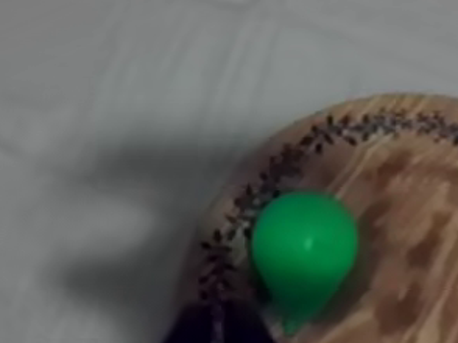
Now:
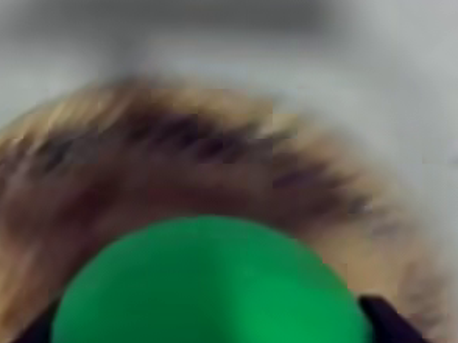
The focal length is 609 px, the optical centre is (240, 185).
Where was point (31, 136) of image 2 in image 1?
[348, 116]
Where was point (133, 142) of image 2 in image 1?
[421, 133]
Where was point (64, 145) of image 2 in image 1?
[372, 127]
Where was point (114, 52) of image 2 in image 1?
[411, 71]
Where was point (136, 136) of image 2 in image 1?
[424, 129]
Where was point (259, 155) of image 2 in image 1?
out of view
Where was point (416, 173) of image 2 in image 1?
out of view
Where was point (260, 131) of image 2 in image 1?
out of view
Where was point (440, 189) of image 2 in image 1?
out of view
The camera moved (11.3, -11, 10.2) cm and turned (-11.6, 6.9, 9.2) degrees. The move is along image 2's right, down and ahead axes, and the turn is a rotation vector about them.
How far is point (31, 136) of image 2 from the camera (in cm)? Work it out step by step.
Match in image 1: (348, 116)
Lens distortion: too large to triangulate
Depth ≈ 28.6 cm
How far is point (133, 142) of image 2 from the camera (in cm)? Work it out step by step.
Match in image 1: (421, 133)
Lens distortion: too large to triangulate
Depth ≈ 28.9 cm
